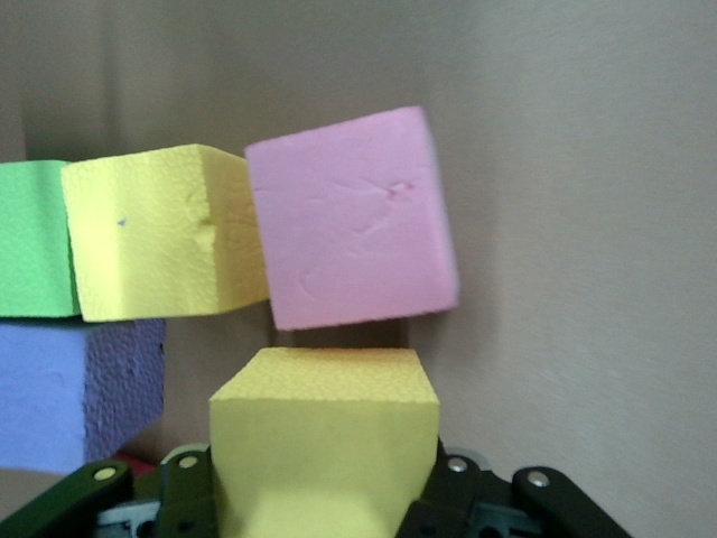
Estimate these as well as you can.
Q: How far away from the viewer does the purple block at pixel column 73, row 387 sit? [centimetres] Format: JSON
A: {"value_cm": 16.3}
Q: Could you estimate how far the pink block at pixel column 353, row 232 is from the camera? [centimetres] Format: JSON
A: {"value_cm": 13.4}
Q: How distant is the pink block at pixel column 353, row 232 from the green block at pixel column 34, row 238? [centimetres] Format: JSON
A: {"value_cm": 11.5}
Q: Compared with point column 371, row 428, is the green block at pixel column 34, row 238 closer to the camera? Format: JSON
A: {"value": false}
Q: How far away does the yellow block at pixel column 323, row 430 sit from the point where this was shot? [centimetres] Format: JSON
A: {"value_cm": 11.6}
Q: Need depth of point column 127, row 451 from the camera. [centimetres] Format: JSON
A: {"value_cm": 23.7}
